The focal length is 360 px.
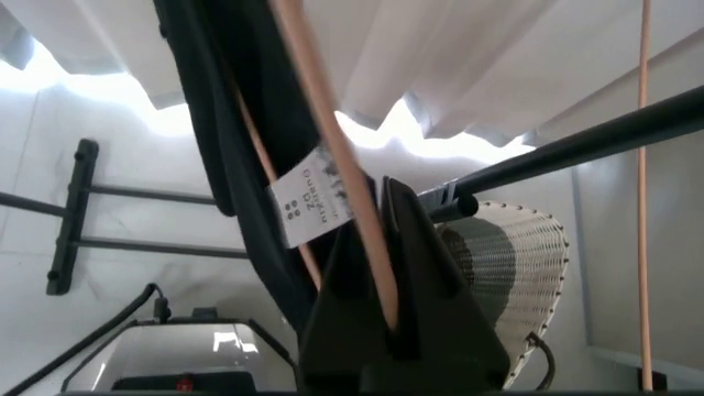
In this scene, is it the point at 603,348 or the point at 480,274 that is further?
the point at 603,348

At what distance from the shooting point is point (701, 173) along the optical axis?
95.0 cm

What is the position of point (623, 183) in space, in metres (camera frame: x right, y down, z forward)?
(0.884, -0.047, 1.137)

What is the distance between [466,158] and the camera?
120.8 centimetres

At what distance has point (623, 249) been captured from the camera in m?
1.116

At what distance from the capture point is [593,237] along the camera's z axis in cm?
120.9

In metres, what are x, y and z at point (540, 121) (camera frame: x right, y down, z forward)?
(0.554, -0.220, 1.026)

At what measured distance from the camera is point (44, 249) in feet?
2.910

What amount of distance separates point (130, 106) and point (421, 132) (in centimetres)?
85.7

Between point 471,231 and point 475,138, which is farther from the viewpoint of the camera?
point 475,138

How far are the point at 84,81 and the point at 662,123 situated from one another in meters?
1.197

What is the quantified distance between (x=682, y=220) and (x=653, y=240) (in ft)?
0.306

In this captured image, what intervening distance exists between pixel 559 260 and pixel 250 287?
2.482 feet

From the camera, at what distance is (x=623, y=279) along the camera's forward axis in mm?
1106

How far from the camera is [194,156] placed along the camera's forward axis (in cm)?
100.2

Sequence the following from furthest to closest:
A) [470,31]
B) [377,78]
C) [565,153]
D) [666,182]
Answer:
[666,182] > [377,78] > [470,31] > [565,153]

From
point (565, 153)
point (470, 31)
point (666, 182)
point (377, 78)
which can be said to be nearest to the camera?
point (565, 153)

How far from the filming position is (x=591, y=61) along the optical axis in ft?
2.409

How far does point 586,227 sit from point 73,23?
156.8 cm

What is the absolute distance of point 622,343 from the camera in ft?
3.578

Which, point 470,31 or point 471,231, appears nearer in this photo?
point 470,31

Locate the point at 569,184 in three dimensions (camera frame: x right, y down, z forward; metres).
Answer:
(0.799, -0.049, 1.286)

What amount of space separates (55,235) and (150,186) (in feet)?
0.826
